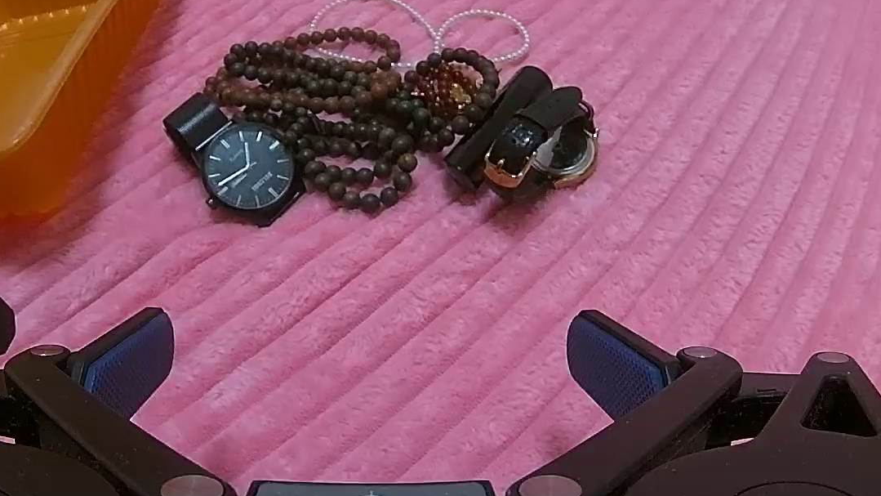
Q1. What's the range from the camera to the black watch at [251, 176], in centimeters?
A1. 26.9 centimeters

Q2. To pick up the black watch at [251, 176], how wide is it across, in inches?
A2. 1.5 inches

